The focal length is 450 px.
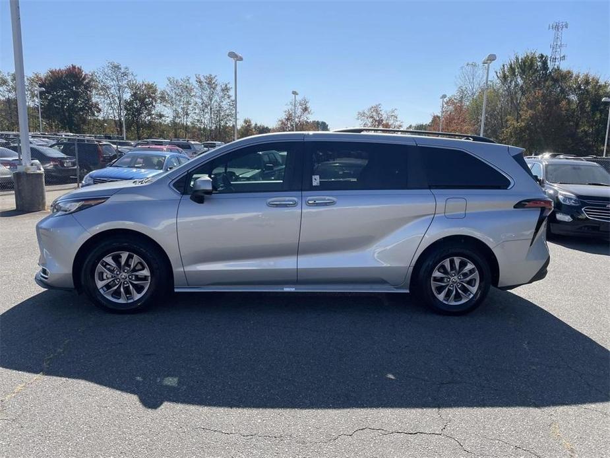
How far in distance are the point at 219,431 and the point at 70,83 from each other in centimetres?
5173

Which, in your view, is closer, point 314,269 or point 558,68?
point 314,269

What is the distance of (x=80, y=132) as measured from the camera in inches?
1823

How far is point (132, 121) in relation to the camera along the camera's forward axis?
145 ft

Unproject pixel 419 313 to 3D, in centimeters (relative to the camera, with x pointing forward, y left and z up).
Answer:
(489, -125, -92)

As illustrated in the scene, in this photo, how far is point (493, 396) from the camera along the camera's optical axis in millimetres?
3293

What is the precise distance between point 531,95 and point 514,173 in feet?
125

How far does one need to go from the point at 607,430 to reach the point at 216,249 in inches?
137

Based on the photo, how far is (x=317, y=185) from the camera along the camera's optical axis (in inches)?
184

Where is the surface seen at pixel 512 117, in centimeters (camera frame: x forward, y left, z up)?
(3969, -1830, 988)

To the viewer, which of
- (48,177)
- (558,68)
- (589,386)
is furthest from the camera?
(558,68)

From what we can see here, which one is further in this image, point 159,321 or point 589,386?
point 159,321

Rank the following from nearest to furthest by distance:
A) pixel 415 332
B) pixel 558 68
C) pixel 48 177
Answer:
1. pixel 415 332
2. pixel 48 177
3. pixel 558 68

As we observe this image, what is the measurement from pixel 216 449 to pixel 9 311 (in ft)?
10.6

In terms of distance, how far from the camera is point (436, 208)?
15.3ft

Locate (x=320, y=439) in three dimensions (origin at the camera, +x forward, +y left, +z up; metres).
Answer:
(2.76, -0.10, -1.29)

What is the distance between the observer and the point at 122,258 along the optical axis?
4574 millimetres

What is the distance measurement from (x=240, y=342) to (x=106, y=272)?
5.39 ft

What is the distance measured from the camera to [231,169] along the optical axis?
470 cm

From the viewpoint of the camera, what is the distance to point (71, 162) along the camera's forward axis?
18.4 metres

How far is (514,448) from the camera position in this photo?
2727mm

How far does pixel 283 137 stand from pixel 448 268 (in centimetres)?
224

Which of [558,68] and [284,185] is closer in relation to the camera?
[284,185]
